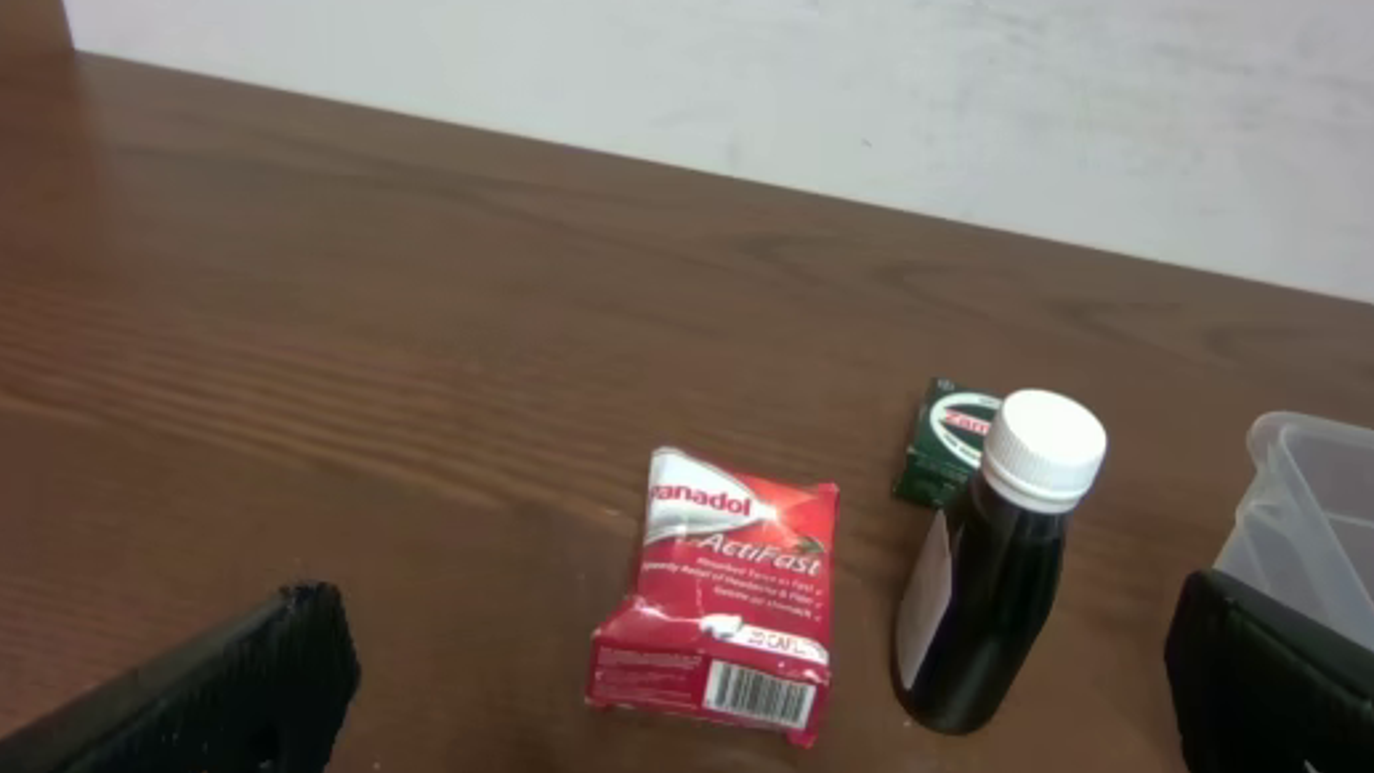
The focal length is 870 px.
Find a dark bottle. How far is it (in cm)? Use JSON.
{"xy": [984, 577], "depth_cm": 24.0}
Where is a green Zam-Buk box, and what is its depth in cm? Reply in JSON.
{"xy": [955, 418], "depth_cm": 37.1}
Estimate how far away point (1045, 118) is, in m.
0.572
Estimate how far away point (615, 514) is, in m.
0.332
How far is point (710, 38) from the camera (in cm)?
57.4
